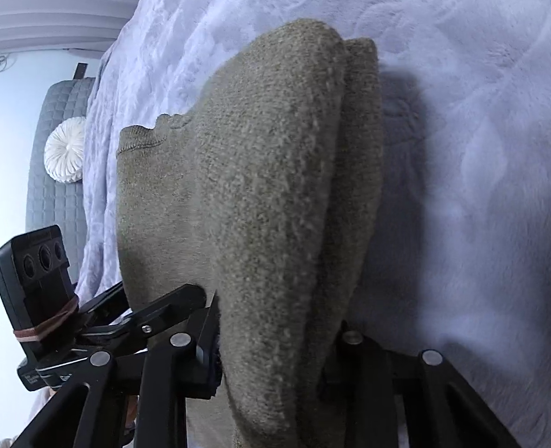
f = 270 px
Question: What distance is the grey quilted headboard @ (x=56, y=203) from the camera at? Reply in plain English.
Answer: Somewhere near 42 inches.

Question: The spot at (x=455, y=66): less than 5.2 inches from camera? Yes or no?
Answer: yes

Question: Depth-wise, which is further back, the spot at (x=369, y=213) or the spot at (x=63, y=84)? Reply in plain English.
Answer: The spot at (x=63, y=84) lies farther out.

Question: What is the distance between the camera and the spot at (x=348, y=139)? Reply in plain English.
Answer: I'd estimate 3 inches.

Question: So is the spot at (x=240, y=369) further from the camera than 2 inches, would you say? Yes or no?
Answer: yes

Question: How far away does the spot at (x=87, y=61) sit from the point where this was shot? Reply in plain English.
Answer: I'd say 58 inches.

